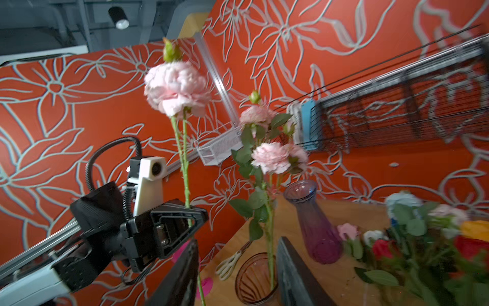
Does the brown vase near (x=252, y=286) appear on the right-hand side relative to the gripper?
yes
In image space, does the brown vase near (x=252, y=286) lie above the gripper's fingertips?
no
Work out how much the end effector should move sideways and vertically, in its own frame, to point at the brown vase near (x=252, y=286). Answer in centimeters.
right by 3.0, down by 29.8
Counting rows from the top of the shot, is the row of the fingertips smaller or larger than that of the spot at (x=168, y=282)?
smaller
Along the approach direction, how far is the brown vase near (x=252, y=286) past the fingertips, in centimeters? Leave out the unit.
12.7
